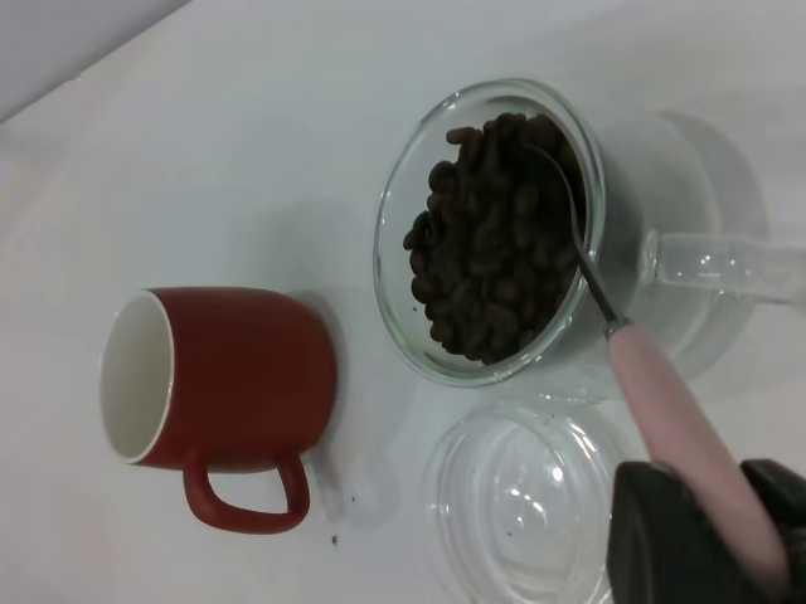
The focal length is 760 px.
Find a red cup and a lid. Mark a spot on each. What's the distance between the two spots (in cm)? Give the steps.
Red cup: at (219, 374), depth: about 33.6 cm
Lid: at (519, 477), depth: about 29.9 cm
Difference in the image plane: about 13.1 cm
Depth difference = 33.6 - 29.9 = 3.7 cm
Straight-line distance = sqrt(difference in the image plane^2 + depth difference^2) = sqrt(13.1^2 + 3.7^2) = 13.6 cm
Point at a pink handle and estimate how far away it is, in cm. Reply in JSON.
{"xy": [681, 439], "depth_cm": 12.2}
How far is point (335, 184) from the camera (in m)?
0.405
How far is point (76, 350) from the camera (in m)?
0.644
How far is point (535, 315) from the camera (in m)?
0.219
